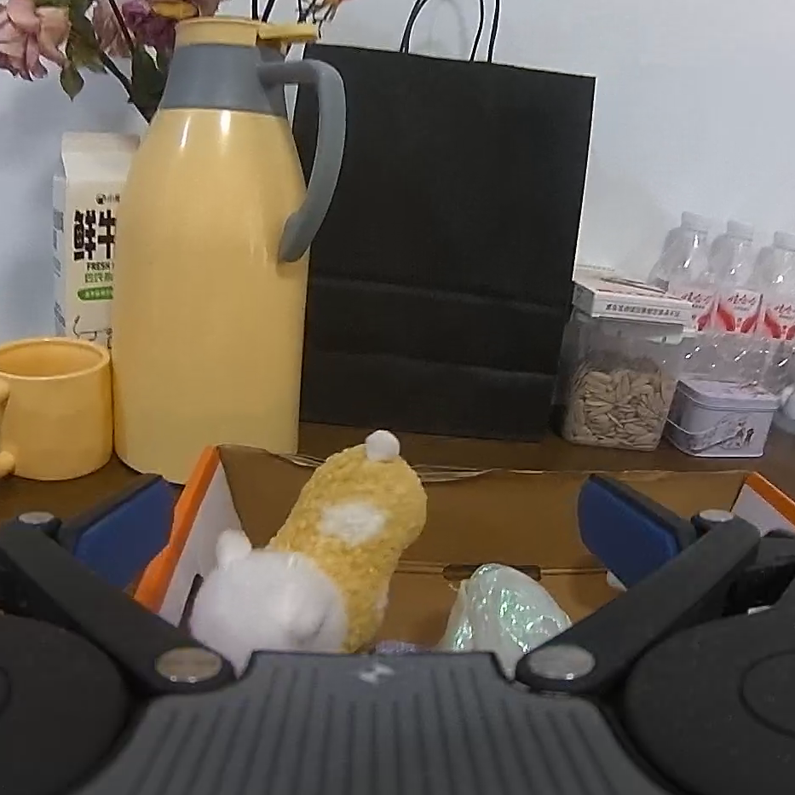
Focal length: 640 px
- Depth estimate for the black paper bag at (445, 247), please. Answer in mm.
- It's roughly 531 millimeters from the lens.
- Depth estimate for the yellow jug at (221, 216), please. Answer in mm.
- It's roughly 379 millimeters from the lens.
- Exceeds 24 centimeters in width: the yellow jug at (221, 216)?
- nope
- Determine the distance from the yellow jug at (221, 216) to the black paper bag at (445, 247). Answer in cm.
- Roughly 21.5 centimeters in a straight line.
